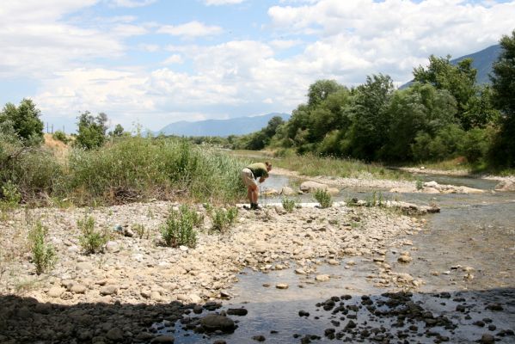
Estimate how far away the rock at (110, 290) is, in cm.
849.2
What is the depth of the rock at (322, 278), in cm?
1013.3
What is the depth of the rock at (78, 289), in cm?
836.7
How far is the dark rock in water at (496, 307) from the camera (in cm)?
828.5
